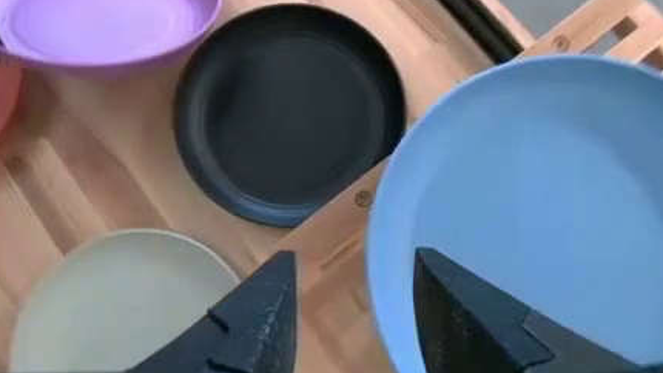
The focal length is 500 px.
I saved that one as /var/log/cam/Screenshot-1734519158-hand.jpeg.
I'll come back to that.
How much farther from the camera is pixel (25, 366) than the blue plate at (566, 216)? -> Roughly 12.5 cm.
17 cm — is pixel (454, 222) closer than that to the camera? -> No.
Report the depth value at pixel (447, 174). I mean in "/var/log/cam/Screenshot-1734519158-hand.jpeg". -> Depth: 24.3 cm.
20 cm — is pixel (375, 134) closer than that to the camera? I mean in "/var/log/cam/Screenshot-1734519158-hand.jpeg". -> No.
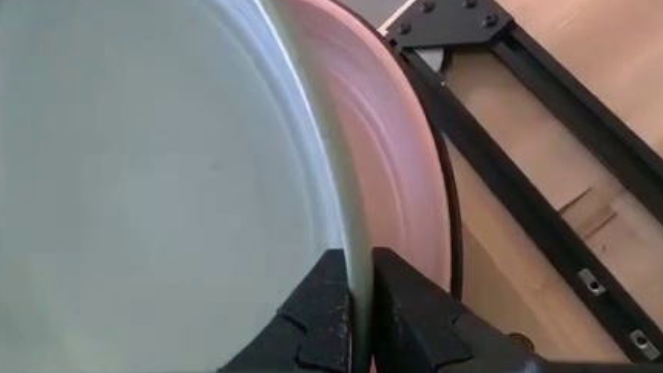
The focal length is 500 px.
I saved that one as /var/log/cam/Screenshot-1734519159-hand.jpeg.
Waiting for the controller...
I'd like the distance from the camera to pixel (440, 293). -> I'd say 8.3 cm.
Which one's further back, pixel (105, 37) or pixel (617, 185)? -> That's pixel (617, 185).
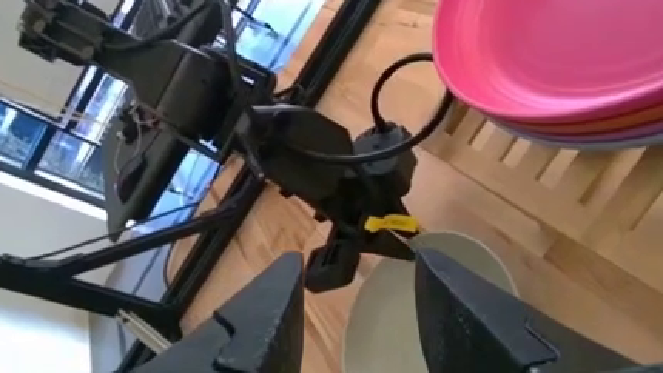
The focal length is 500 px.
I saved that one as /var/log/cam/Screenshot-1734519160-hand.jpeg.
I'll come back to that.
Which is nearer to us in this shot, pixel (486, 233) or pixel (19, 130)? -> Pixel (486, 233), by the look of it.
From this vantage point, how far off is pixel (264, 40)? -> Maybe 302.9 cm.
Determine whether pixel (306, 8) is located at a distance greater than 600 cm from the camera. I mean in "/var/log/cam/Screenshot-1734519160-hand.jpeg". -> No.
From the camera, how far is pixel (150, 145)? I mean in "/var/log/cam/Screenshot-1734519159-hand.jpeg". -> Around 14.9 cm.
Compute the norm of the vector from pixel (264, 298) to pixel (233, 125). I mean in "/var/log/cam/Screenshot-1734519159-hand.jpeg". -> 4.7 cm
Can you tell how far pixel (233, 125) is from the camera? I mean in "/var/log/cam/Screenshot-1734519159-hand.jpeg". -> Its depth is about 13.0 cm.
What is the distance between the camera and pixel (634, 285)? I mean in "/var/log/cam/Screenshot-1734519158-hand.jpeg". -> Pixel (634, 285) sits about 25.4 cm away.
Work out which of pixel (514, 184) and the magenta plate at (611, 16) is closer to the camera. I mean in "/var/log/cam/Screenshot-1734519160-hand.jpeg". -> Closer: the magenta plate at (611, 16)
